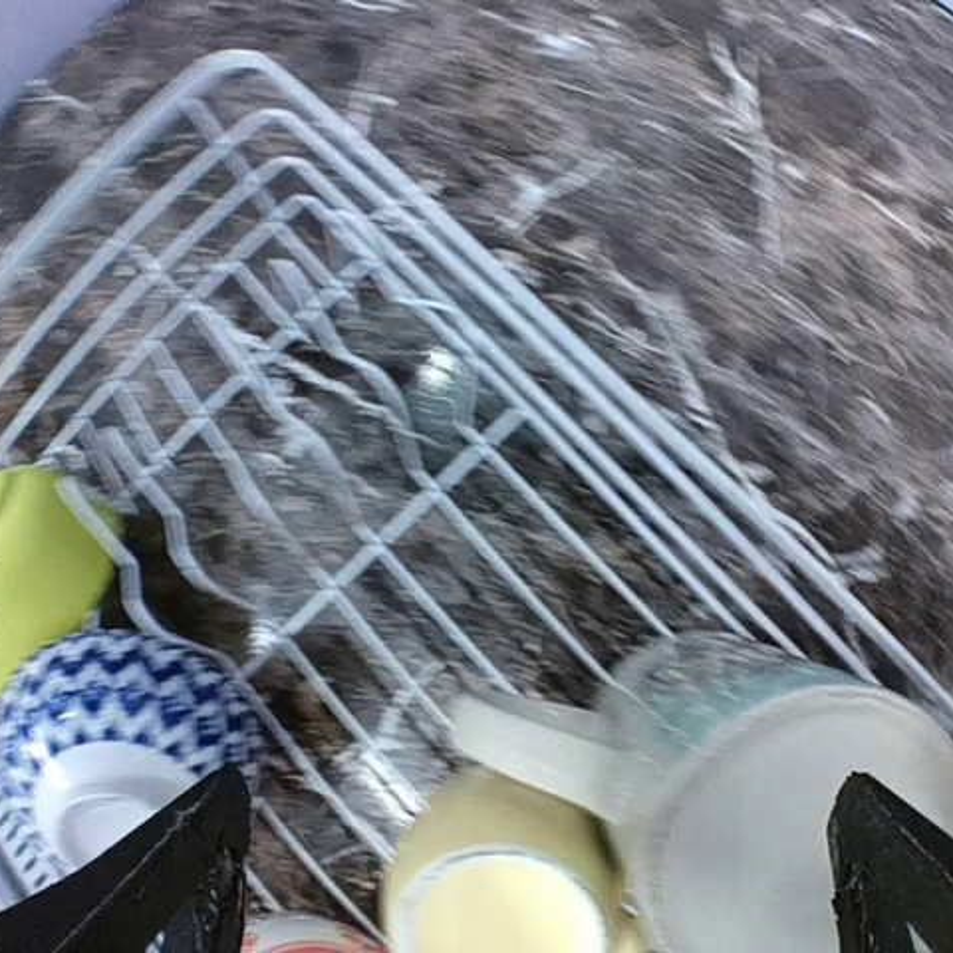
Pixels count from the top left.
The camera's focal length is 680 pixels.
### Would a student be correct in claiming the camera is closer to the yellow ceramic mug at pixel column 16, row 574 than to the cream mug at pixel column 713, row 763?
no

### A graduated filter darkens the photo progressively toward its top edge. Which of the yellow ceramic mug at pixel column 16, row 574 or the cream mug at pixel column 713, row 763 gets darkened more?
the yellow ceramic mug

### Which half of the picture would contain the cream mug at pixel column 713, row 763, right or left, after a flip that keeps the left and right edges where they are?
right

### To narrow the gap between the cream mug at pixel column 713, row 763 and the yellow ceramic mug at pixel column 16, row 574 by nudging only the yellow ceramic mug at pixel column 16, row 574, which side of the yellow ceramic mug at pixel column 16, row 574 do you touch, right or left, in the camera's view?
left

### Suppose the yellow ceramic mug at pixel column 16, row 574 gets nudged to the right in the picture; would it end up more centred?
yes

